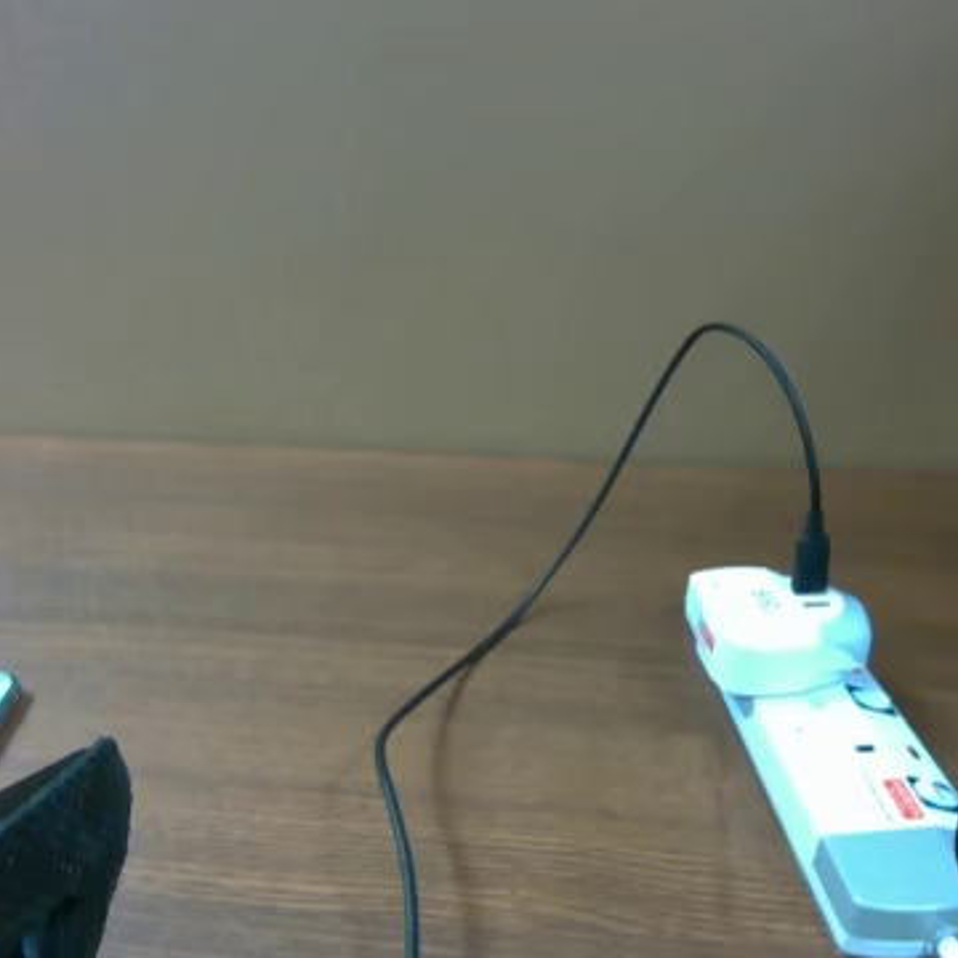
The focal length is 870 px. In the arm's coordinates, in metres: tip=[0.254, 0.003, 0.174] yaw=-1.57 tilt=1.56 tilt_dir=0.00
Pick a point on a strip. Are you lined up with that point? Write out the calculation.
Strip: pixel (850, 754)
Going straight down, the gripper lands: below the picture
Offset right in the picture: about 0.123 m
Offset up in the picture: about 0.187 m
Picture right, in the arm's axes = (cos(yaw), sin(yaw)) = (cos(-1.57), sin(-1.57)) = (0.001, -1.000)
Picture up, in the arm's axes = (-sin(yaw), cos(yaw)) = (1.000, 0.001)
Move = offset right * picture right + offset up * picture up = 0.123 * (0.001, -1.000) + 0.187 * (1.000, 0.001) = (0.187, -0.123) m
Target = tip + move = (0.254, 0.003) + (0.187, -0.123) = (0.441, -0.120) m
Length of the move = sqrt(0.187^2 + (-0.123)^2) = 0.224 m
Lined up (within 0.02 m)? 0.224 >= 0.02, so no
